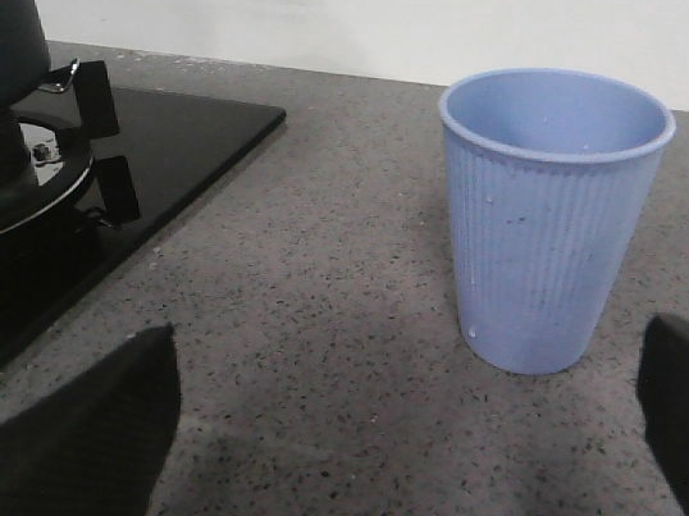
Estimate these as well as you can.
After a 20 centimetres push forward along its pointing axis, is the end effector still shy of the pale blue ribbed cup at 553,215?
nope
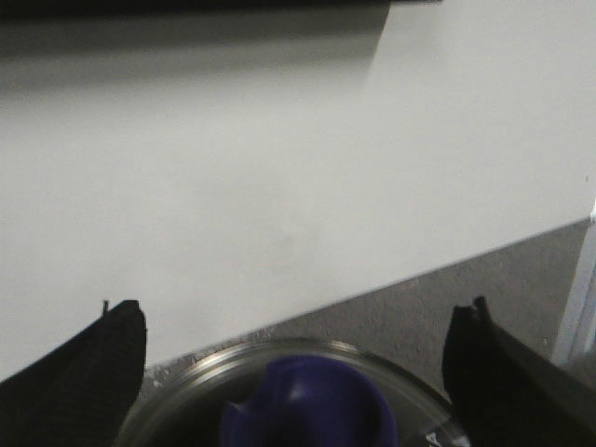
After a 7 centimetres push forward along its pointing axis, is the end effector still shy of the blue knob at 312,405?
nope
